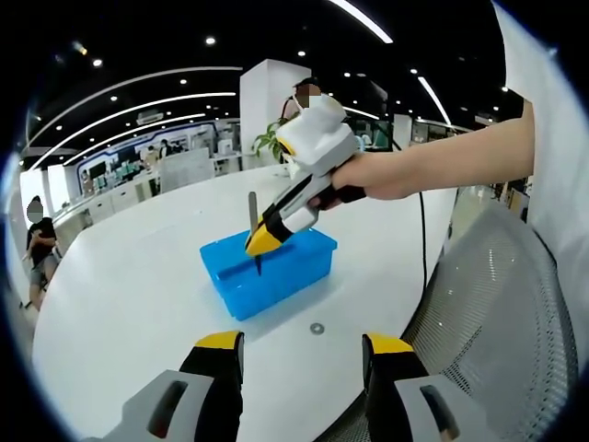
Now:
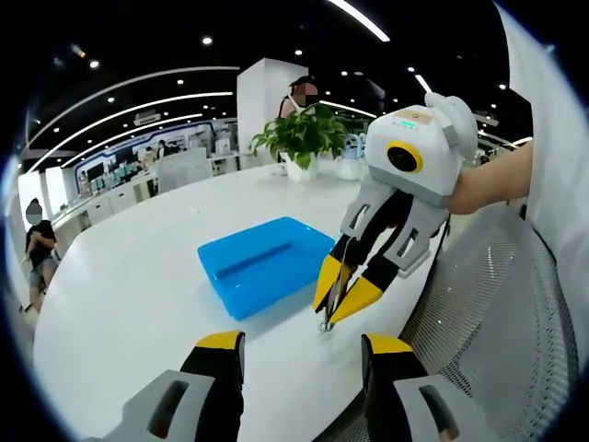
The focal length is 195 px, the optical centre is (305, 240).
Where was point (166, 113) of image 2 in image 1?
[168, 113]
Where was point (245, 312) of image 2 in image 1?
[247, 312]
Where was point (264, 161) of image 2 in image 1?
[266, 162]
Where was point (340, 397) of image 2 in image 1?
[340, 398]
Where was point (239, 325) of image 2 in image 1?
[241, 325]
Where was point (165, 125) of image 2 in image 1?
[167, 125]
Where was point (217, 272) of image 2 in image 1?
[219, 272]
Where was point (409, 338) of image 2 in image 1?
[410, 340]
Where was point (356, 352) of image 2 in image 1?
[357, 352]
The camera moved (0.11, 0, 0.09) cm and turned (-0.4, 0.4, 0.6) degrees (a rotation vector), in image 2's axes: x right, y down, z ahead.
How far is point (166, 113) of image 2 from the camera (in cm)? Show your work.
Same point in image 1: (168, 113)
Lens distortion: too large to triangulate
Depth ≈ 315.7 cm
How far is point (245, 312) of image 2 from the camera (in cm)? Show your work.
Same point in image 1: (247, 312)
Lens distortion: too large to triangulate
Depth ≈ 21.1 cm
